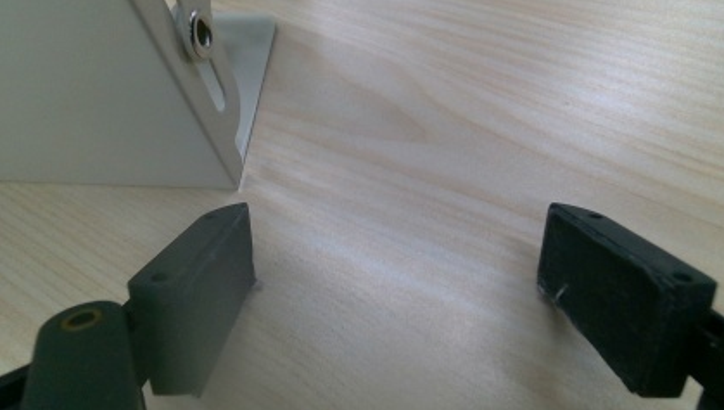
Which is closest to the camera between the surface at column 488, row 16 and the surface at column 400, row 263?
the surface at column 400, row 263
Work out how far the surface at column 673, row 92 is from the camera's viewpoint.
~0.135 metres
please estimate depth for the surface at column 702, row 227
~0.110 metres
camera to the surface at column 488, row 371 distance pls
~0.092 metres
What distance separates the surface at column 389, row 372 from the surface at column 673, row 92?
~0.141 metres
